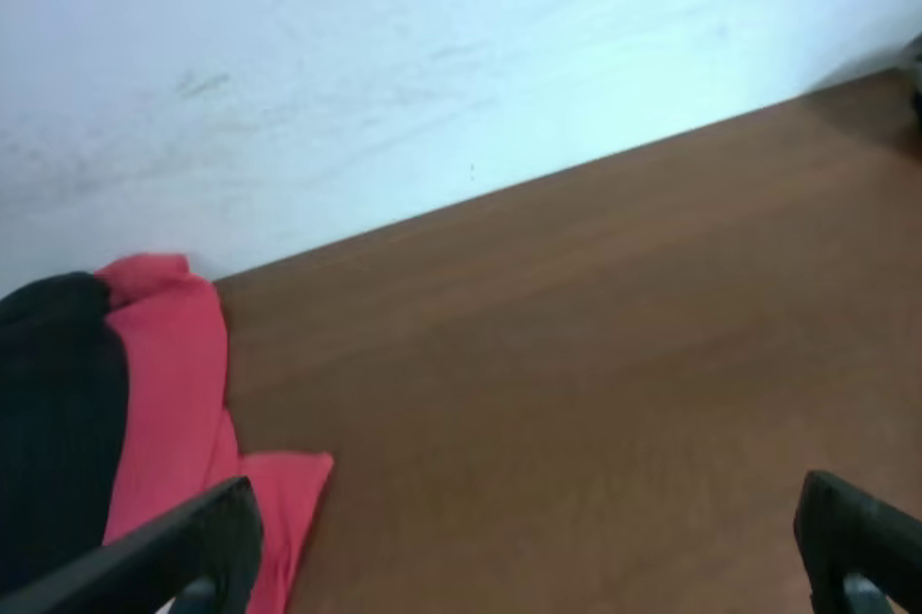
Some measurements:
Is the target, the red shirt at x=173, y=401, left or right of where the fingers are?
Left.
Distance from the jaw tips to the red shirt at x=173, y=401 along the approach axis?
Approx. 26.2 centimetres.
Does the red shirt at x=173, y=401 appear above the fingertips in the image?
Yes.
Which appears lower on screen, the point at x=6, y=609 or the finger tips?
The point at x=6, y=609.
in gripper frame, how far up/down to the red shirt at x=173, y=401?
Down: 16.9 centimetres.
